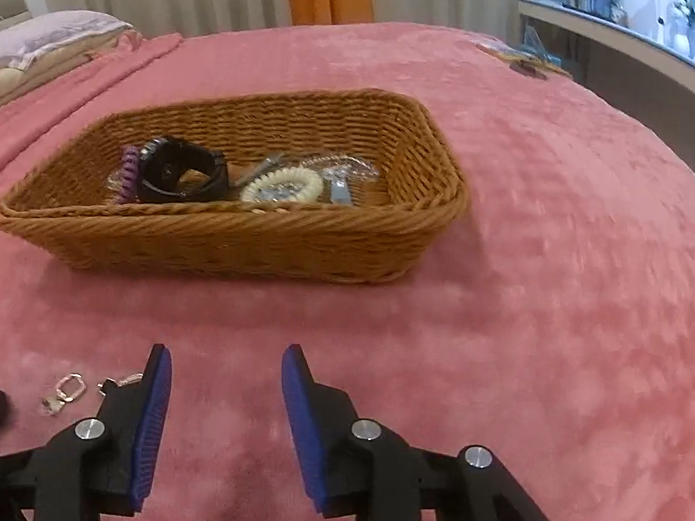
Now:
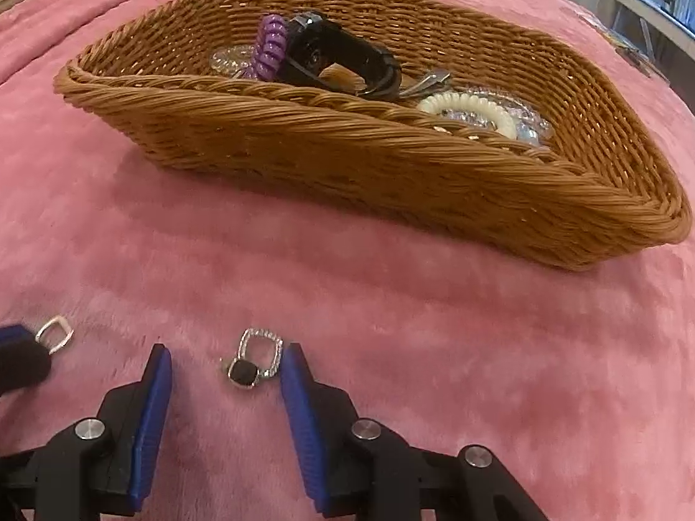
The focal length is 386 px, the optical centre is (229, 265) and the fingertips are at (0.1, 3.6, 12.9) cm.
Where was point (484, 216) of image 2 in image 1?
[280, 260]
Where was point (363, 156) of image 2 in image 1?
[180, 240]
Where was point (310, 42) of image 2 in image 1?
[162, 160]
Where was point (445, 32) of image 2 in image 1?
[284, 117]
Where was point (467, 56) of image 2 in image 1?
[306, 131]
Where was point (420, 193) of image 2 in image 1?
[229, 255]
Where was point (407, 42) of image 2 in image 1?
[255, 135]
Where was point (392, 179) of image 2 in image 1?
[206, 251]
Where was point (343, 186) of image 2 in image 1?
[179, 262]
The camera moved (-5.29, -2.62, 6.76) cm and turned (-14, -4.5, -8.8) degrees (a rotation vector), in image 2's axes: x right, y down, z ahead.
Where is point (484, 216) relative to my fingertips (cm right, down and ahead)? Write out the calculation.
Match in image 1: (280, 260)
Lens distortion: too large to triangulate
Depth by eye ≈ 12.3 cm
Right of the camera ≈ 9.8 cm
Down from the camera ≈ -1.9 cm
From the fingertips = (right, down, depth) - fingertips = (9.8, -1.9, 12.3) - (0.1, 3.6, 12.9) = (9.7, -5.5, -0.6) cm
Is that point where the fingertips would close? no
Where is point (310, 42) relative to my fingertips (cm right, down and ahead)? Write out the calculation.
Match in image 1: (162, 160)
Lens distortion: too large to triangulate
Depth by eye ≈ 16.4 cm
Right of the camera ≈ 4.0 cm
Down from the camera ≈ -11.0 cm
From the fingertips = (right, down, depth) - fingertips = (4.0, -11.0, 16.4) - (0.1, 3.6, 12.9) = (3.9, -14.6, 3.5) cm
Is that point where the fingertips would close? no
